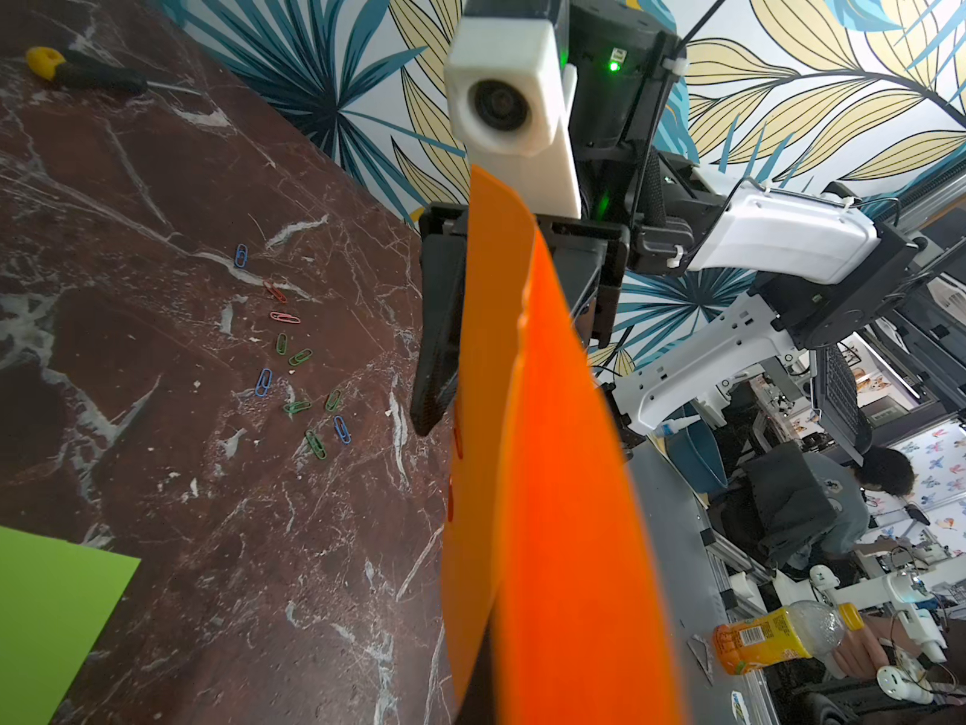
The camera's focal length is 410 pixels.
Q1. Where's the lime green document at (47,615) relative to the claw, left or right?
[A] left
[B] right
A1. A

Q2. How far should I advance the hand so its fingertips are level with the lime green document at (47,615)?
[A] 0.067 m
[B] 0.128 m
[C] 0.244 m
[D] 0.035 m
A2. A

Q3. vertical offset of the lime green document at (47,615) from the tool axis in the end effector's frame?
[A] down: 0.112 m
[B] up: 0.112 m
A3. A

